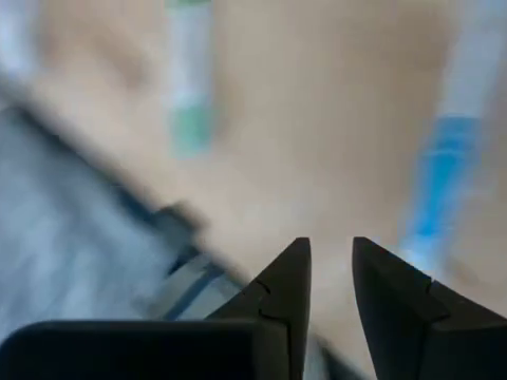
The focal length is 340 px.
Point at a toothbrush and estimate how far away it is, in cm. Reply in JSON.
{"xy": [480, 49], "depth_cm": 10.0}
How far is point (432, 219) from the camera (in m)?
0.140
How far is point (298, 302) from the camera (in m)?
0.067
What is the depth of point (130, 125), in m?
0.195
